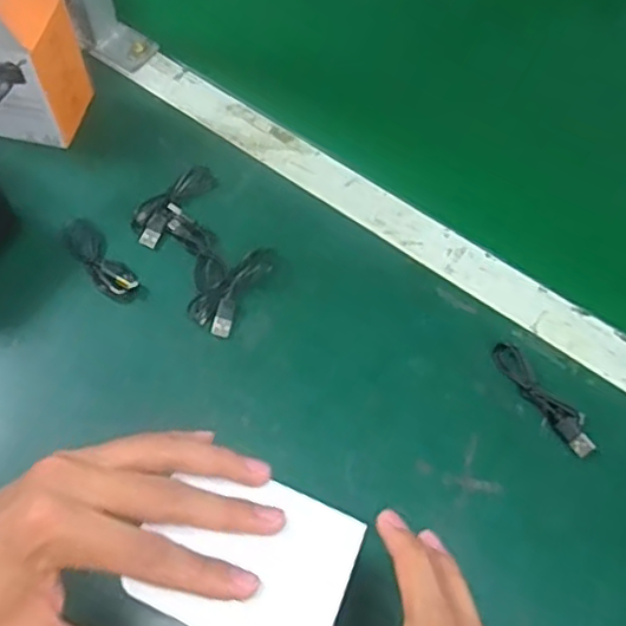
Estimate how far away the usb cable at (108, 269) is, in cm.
53.8
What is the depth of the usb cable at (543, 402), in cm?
50.2
